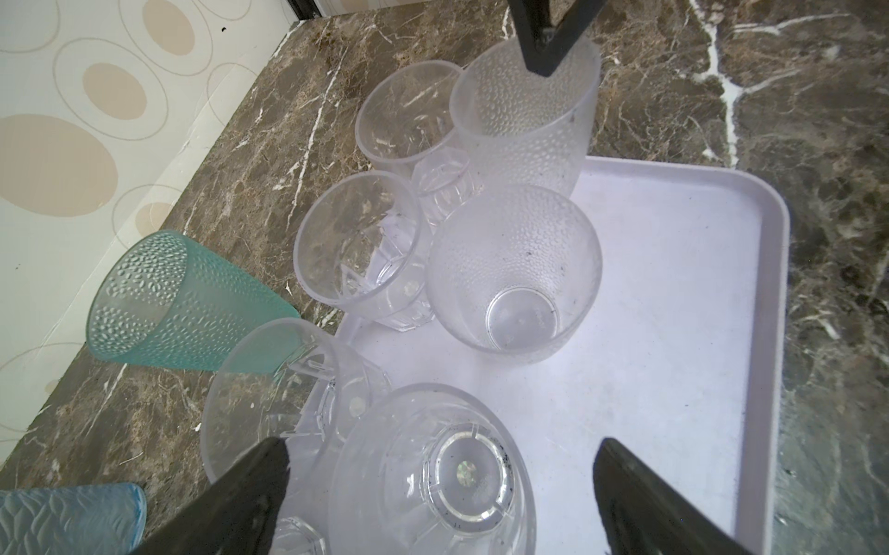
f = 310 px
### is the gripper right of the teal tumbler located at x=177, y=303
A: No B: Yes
B

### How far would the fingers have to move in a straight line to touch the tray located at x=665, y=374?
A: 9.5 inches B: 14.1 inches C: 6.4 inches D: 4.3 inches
C

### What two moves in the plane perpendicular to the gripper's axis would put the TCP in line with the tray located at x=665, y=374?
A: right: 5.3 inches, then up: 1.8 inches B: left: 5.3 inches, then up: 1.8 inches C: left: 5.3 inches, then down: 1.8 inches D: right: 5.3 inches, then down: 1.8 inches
D

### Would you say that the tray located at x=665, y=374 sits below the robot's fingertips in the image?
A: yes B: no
B

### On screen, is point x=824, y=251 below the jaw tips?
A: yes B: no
B

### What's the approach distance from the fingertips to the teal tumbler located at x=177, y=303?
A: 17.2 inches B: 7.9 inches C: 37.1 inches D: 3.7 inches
D

